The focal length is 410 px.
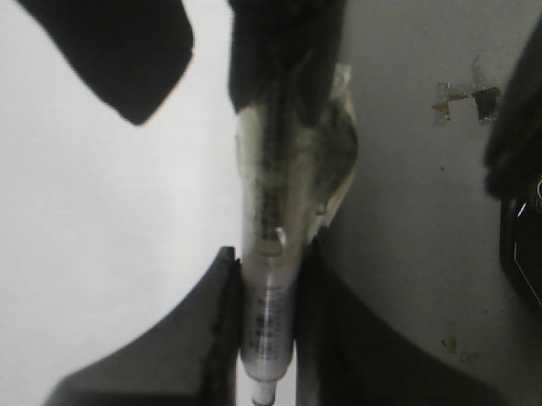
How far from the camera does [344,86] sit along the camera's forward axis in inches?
4.27

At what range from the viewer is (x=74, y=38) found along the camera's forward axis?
76 millimetres

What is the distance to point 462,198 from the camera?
3.069 ft

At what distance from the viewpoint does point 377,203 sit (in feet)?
3.313

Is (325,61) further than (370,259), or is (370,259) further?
(370,259)

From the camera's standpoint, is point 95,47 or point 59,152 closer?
point 95,47

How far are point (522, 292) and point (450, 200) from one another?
23.1 cm

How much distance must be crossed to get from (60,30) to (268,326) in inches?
3.13

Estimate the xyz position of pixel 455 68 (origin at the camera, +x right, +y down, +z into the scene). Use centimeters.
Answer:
(41.9, -26.4, 95.6)

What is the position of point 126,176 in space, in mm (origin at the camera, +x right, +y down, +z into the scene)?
(-118, -6, 340)

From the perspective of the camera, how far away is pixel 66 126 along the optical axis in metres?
0.342

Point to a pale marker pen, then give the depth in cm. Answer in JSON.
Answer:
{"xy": [269, 314], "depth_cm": 10.4}

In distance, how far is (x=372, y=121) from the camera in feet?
3.372

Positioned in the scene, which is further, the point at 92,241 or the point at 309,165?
the point at 92,241

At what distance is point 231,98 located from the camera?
3.36 inches

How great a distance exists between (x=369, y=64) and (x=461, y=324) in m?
0.640

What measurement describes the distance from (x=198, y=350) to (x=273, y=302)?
3.8 centimetres

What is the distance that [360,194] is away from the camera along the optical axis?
1028mm
